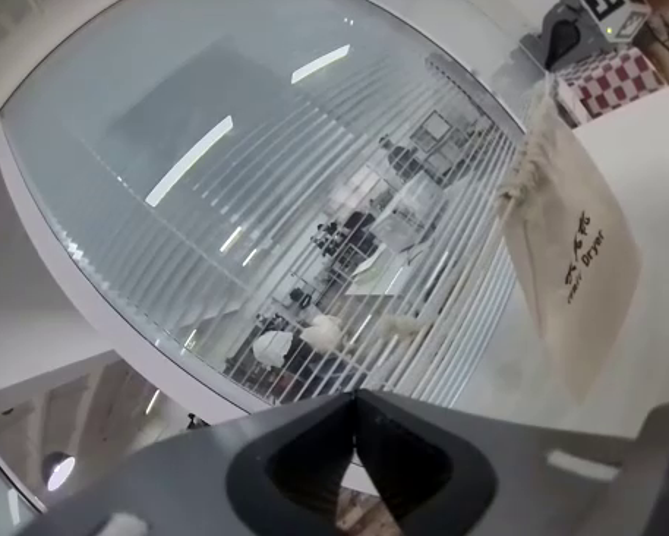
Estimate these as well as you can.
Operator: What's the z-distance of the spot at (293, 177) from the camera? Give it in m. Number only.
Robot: 0.389
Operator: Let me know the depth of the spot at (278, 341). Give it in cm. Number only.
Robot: 34.4
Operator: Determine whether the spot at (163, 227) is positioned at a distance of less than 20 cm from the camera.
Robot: No.
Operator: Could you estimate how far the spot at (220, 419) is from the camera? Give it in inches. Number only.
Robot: 10.6
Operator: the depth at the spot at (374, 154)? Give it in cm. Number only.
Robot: 43.2
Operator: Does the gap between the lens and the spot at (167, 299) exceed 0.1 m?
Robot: Yes.
